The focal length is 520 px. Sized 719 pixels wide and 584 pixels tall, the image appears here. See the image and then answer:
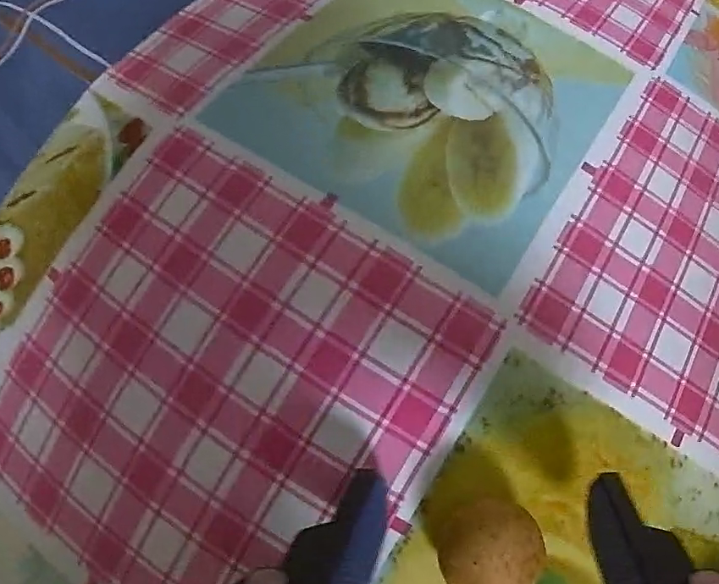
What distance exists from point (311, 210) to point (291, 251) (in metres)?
0.01

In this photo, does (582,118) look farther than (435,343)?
Yes

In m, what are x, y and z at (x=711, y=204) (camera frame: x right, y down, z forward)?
(0.124, -0.035, 0.155)

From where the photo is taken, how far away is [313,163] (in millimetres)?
158

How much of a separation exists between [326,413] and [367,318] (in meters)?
0.03

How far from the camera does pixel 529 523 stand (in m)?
0.11

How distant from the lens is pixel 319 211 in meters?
0.15

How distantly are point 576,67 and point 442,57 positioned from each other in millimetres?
51

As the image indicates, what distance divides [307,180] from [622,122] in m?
0.11

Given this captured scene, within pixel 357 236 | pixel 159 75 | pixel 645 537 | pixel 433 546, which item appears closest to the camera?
pixel 645 537

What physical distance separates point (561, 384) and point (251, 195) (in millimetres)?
106

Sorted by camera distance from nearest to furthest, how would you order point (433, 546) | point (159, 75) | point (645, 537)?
point (645, 537) → point (433, 546) → point (159, 75)

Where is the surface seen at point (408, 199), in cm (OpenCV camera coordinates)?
(1.4, -2.8, 15.4)

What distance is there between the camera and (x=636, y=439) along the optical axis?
0.13 metres

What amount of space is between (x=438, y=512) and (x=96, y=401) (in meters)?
0.10

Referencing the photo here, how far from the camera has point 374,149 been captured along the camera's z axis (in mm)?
160

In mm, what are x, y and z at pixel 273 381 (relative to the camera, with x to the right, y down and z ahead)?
(-24, 23, 137)

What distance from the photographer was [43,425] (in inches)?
5.24

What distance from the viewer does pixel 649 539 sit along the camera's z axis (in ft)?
0.24

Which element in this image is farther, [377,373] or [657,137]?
[657,137]

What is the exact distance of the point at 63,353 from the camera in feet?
0.46

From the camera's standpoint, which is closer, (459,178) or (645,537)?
(645,537)

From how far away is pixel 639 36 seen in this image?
17.9 cm
